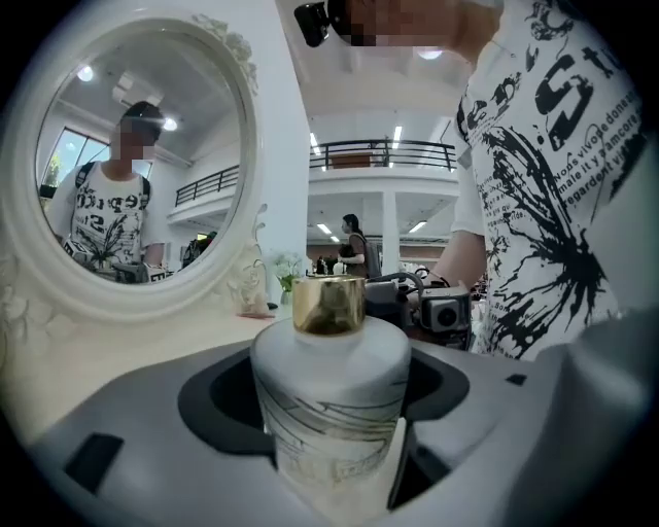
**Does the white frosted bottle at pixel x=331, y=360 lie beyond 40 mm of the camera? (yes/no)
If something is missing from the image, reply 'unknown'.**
yes

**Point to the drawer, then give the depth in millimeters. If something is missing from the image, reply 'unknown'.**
unknown

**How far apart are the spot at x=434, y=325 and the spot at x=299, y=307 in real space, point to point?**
approximately 120 mm

